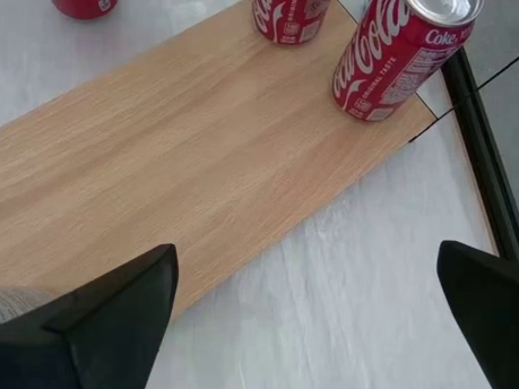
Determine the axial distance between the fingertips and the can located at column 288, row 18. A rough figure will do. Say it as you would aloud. twenty-four centimetres
